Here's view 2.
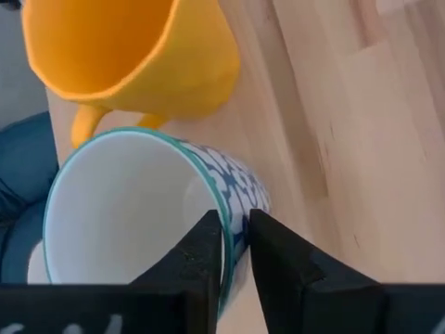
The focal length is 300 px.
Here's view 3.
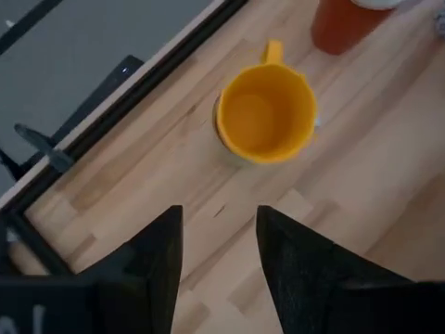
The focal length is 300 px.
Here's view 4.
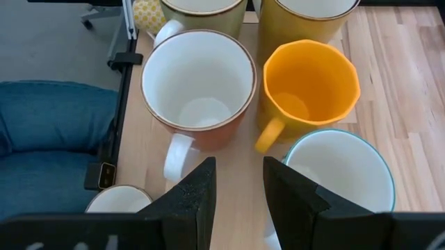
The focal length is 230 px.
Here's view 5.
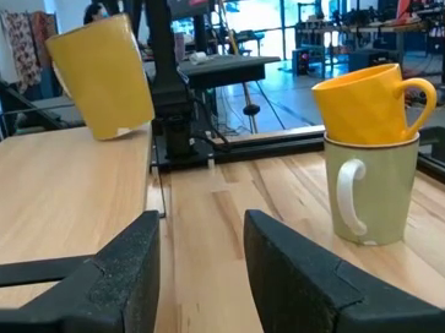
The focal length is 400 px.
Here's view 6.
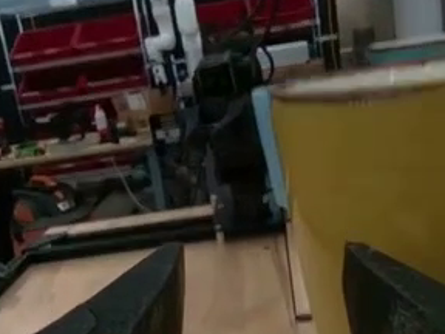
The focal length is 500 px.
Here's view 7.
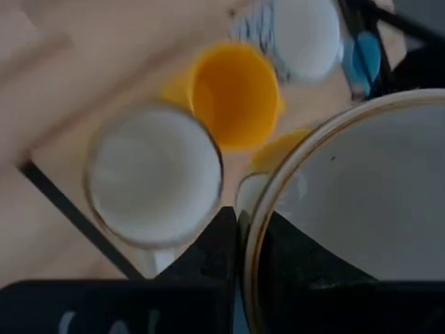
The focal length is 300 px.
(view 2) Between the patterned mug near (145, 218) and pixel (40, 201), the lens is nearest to the patterned mug near (145, 218).
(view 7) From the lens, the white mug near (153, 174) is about 7.8 in away.
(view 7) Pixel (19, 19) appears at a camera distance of 14.1 in.
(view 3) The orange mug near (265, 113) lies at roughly 13.3 in from the camera.
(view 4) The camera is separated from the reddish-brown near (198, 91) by 10.4 in.
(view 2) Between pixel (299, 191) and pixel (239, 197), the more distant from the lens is pixel (299, 191).
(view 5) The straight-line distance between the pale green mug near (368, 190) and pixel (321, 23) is 203.2 in.
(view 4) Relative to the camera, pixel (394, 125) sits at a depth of 17.7 in.
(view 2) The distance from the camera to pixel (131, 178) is 5.6 in.
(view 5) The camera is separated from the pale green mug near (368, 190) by 17.5 in.
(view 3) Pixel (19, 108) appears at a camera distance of 50.2 in.
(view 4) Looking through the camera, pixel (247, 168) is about 16.0 in away.
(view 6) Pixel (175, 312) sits 3.5 in from the camera.
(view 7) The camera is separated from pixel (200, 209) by 8.5 in.
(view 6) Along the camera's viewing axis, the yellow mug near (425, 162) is 4.5 in out.
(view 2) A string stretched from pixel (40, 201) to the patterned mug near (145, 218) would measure 21.4 in.
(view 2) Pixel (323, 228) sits 12.5 in from the camera.
